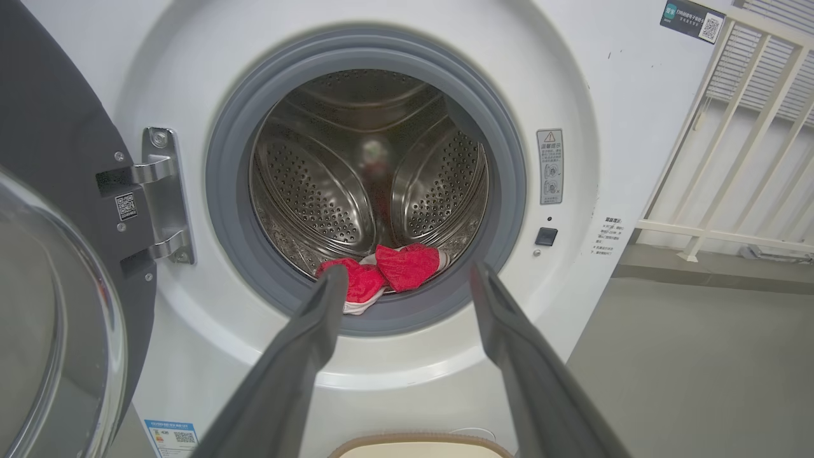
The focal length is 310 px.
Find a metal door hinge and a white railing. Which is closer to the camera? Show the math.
Metal door hinge: at (156, 173), depth ≈ 26.4 cm
White railing: at (702, 231), depth ≈ 140.9 cm
Comparison: 26.4 < 140.9
Closer to the camera: metal door hinge
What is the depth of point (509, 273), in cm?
37.7
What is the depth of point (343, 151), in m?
0.64
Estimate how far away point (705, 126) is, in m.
1.28
